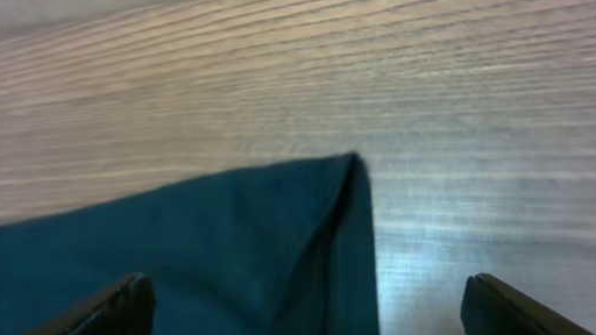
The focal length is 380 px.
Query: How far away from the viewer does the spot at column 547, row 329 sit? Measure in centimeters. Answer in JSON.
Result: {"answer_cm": 6.4}
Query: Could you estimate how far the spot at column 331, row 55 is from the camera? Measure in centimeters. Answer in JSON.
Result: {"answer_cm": 21.7}
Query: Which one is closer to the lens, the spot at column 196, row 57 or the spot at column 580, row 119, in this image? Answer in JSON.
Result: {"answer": "spot at column 580, row 119"}
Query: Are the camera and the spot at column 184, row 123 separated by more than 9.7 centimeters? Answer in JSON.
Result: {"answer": true}
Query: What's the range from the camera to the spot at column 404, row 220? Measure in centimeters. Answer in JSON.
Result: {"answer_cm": 17.4}
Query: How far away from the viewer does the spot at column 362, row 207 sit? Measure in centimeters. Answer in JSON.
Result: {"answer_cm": 18.1}
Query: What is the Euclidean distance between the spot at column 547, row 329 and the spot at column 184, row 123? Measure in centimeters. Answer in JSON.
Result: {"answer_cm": 20.9}
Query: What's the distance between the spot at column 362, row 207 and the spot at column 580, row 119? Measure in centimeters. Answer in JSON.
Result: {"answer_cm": 10.6}
